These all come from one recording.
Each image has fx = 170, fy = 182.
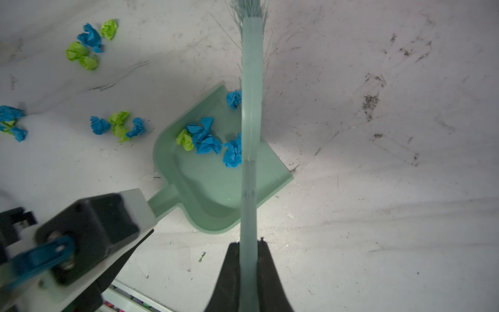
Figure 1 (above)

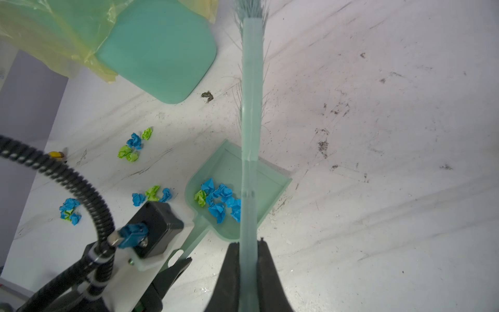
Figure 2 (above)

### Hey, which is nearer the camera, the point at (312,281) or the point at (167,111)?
Between the point at (312,281) and the point at (167,111), the one more in the foreground is the point at (312,281).

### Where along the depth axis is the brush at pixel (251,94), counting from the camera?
The brush at pixel (251,94) has a depth from the camera of 8.4 cm.

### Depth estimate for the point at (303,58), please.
In camera coordinates, the point at (303,58) has a depth of 33.8 cm.

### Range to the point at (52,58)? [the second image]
The camera sees the point at (52,58) at a depth of 23.5 cm.

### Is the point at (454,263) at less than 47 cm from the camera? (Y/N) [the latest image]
Y

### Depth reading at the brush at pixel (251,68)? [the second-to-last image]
Seen from the camera, the brush at pixel (251,68) lies at a depth of 8.0 cm.

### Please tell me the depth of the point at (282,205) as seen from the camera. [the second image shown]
The point at (282,205) sits 28.5 cm from the camera.

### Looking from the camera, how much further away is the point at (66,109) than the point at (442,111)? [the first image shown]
The difference in camera distance, the point at (66,109) minus the point at (442,111), is 11.0 cm.

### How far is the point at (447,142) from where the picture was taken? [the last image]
Looking through the camera, the point at (447,142) is about 24.3 cm away.

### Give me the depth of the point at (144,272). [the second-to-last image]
From where the picture was taken, the point at (144,272) is about 26.5 cm away.

